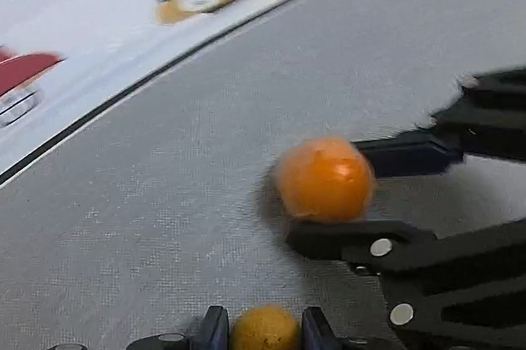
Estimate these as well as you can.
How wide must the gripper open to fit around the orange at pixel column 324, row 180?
0.038 metres
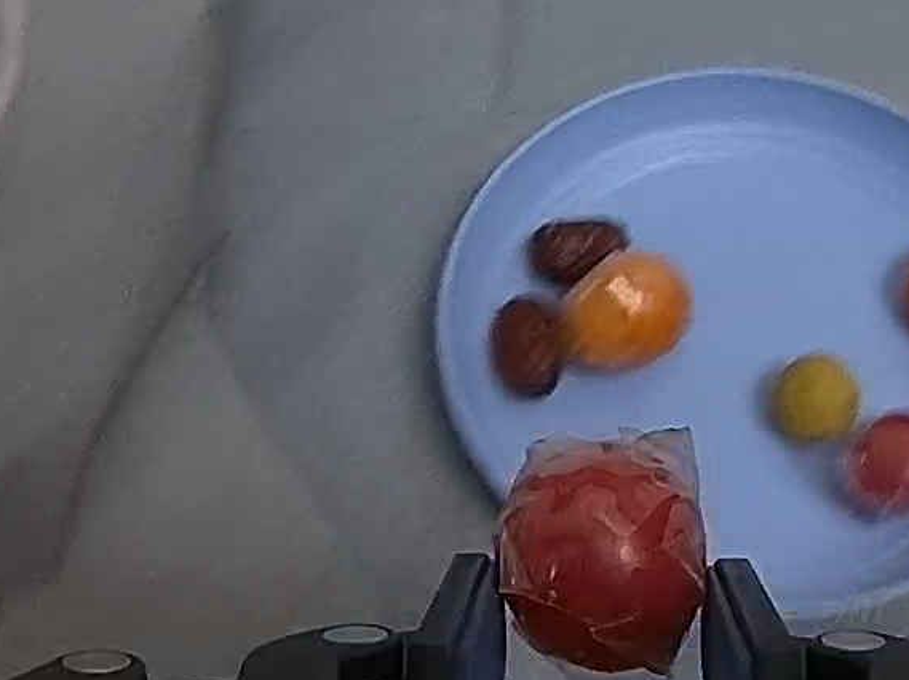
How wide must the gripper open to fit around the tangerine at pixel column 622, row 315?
0.042 metres
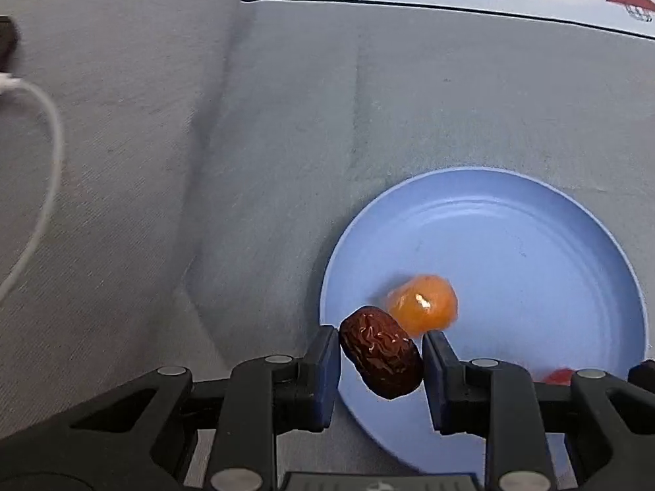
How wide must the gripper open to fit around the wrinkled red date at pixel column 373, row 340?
0.018 metres
